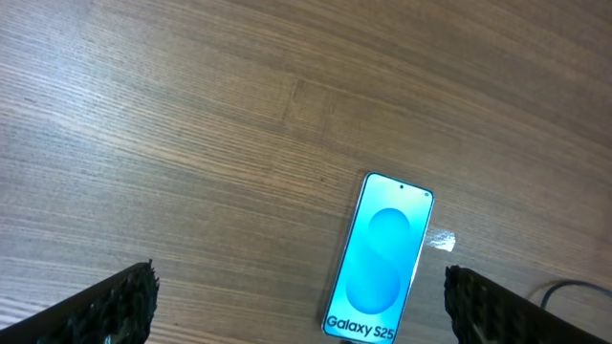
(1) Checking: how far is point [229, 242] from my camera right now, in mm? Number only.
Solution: 255
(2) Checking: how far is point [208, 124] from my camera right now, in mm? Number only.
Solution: 254
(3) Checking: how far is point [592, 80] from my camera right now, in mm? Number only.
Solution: 344
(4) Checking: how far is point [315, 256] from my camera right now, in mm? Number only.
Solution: 270
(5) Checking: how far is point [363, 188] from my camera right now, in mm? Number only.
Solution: 275
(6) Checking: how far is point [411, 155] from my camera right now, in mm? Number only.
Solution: 293
